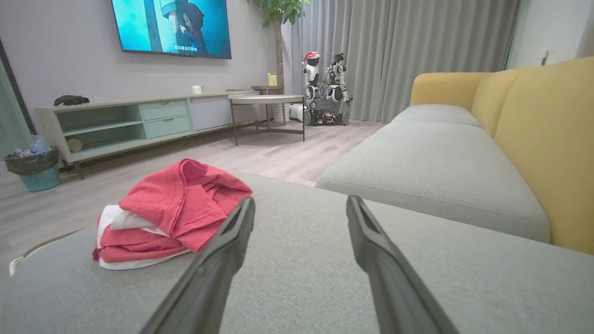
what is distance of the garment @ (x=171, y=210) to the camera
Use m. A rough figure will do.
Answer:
about 0.3 m
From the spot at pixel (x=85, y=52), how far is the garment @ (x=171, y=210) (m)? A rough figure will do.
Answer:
about 2.2 m
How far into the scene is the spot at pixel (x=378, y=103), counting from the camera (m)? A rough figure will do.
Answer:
about 3.5 m
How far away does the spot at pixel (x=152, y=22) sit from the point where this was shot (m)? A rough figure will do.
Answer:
about 1.9 m
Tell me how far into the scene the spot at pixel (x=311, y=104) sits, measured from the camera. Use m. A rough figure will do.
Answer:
about 3.4 m
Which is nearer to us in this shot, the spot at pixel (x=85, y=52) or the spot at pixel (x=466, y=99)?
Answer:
the spot at pixel (x=85, y=52)
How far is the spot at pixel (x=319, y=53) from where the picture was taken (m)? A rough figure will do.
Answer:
about 3.5 m
